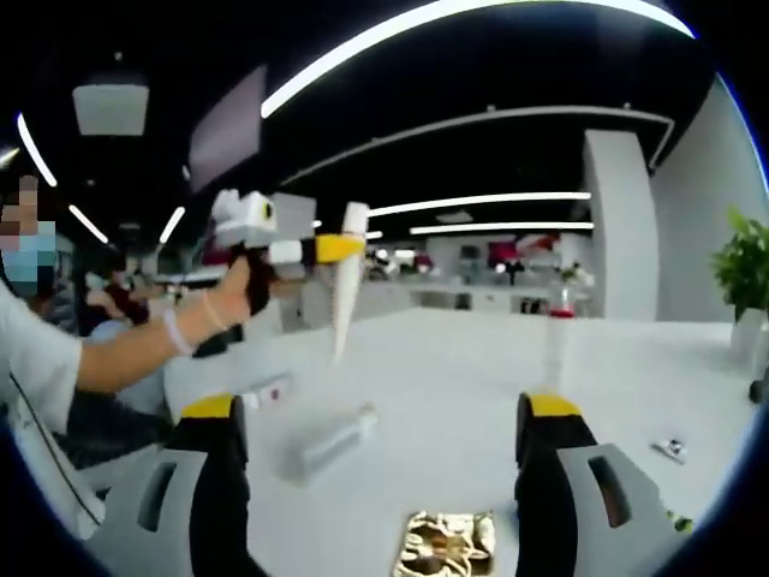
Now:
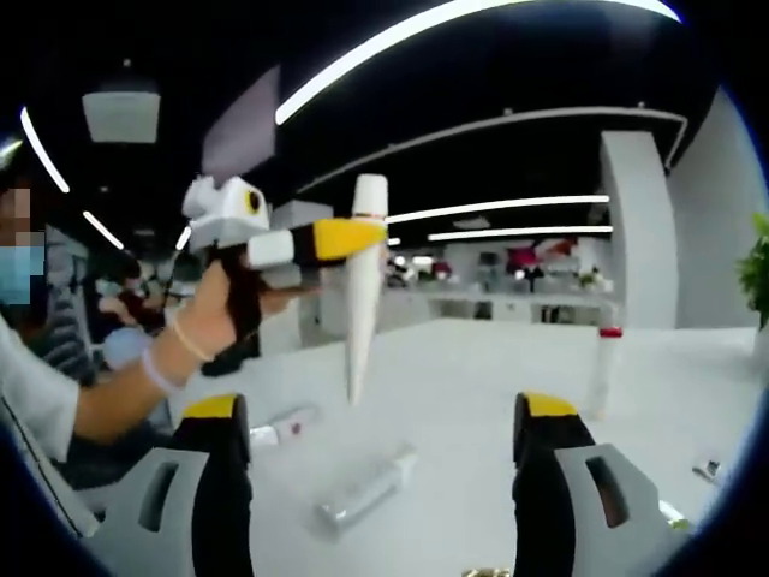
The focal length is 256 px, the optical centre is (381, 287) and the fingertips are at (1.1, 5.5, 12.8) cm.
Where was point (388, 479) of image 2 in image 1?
[351, 431]
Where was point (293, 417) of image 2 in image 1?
[273, 385]
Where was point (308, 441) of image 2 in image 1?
[285, 404]
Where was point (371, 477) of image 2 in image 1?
[336, 430]
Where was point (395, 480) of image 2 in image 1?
[358, 432]
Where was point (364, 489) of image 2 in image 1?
[329, 441]
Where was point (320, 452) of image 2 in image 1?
[295, 412]
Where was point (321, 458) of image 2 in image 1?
[295, 417]
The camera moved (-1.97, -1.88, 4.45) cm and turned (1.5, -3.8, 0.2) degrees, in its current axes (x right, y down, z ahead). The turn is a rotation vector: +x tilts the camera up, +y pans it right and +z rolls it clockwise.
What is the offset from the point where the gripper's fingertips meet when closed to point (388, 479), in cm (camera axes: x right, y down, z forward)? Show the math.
Match in image 1: (351, 431)
Lens distortion: too large to triangulate
Depth by eye ≈ 17.3 cm
Right of the camera ≈ 0.6 cm
Down from the camera ≈ 16.4 cm
From the fingertips = (right, down, depth) − fingertips = (0.6, 16.4, 17.3) − (1.1, 5.5, 12.8) = (-0.5, 10.9, 4.5) cm
Between the fingers? no
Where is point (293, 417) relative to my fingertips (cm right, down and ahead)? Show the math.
Match in image 1: (273, 385)
Lens distortion: too large to triangulate
Depth by eye ≈ 26.9 cm
Right of the camera ≈ -10.7 cm
Down from the camera ≈ 15.9 cm
From the fingertips = (right, down, depth) − fingertips = (-10.7, 15.9, 26.9) − (1.1, 5.5, 12.8) = (-11.8, 10.4, 14.1) cm
Between the fingers? no
